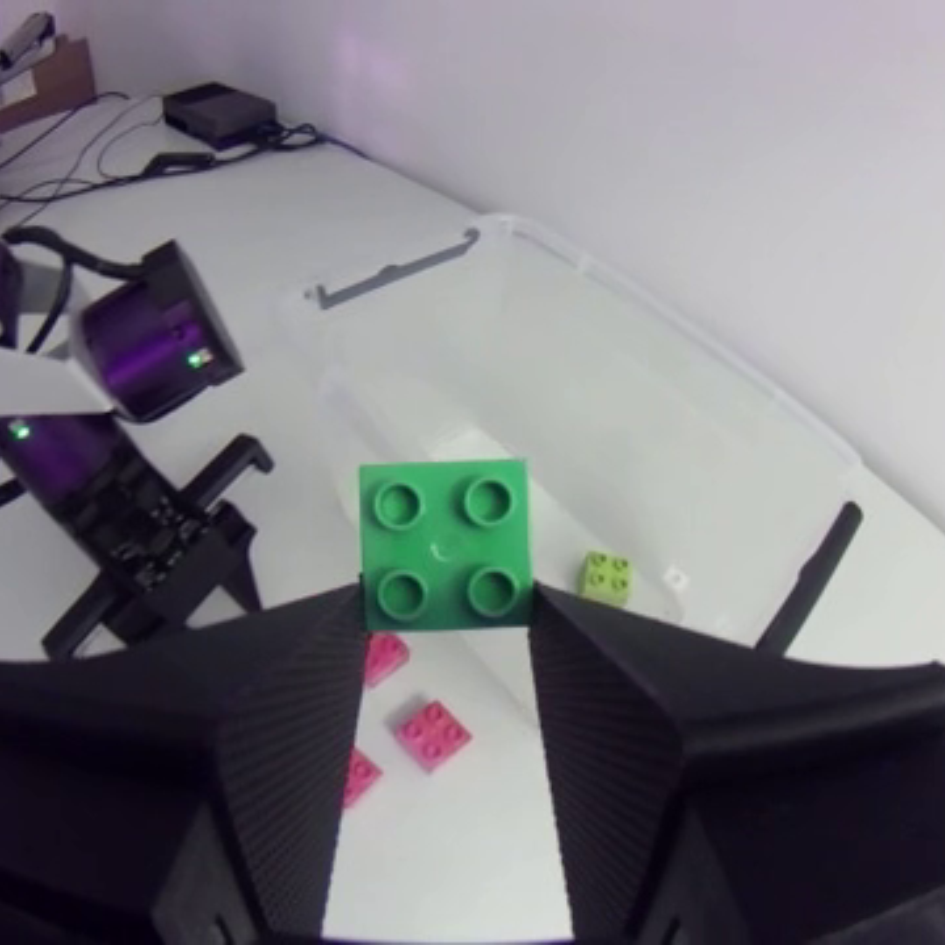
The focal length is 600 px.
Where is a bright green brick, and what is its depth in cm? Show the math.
Location: (447, 547)
Edge pixels: (360, 548), (528, 543)
Span in the image = √((528 - 360)² + (548 - 543)²) = 168 px
Real span ≈ 2.9 cm
Depth = focal length · real span / span in the image = 600 · 2.9 / 168 = 10.4 cm
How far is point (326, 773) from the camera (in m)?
0.07
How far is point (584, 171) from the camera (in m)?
0.60
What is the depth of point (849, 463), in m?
0.26
